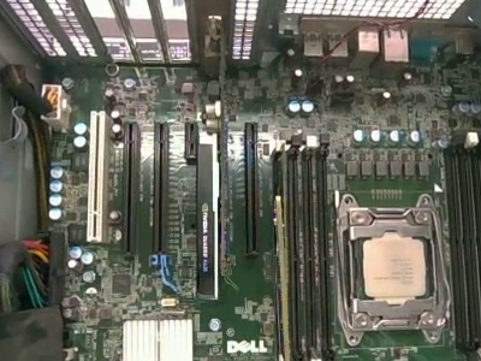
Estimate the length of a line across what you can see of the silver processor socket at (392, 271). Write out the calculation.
Actual size ≈ 8.3 cm
Opposite edges: (390, 208), (394, 330)
Size in pixels = √((394 − 390)² + (330 − 208)²) = 122 px
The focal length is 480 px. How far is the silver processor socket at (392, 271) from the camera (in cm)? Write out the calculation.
Distance from the camera = focal length × actual size ÷ size in pixels = 480 × 8.3 ÷ 122 = 32.7 cm
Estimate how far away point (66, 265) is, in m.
0.31
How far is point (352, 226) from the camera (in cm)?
32.5
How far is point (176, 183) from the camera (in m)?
0.32
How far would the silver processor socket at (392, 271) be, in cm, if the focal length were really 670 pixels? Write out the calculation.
Distance from the camera = focal length × actual size ÷ size in pixels = 670 × 8.3 ÷ 122 = 45.6 cm
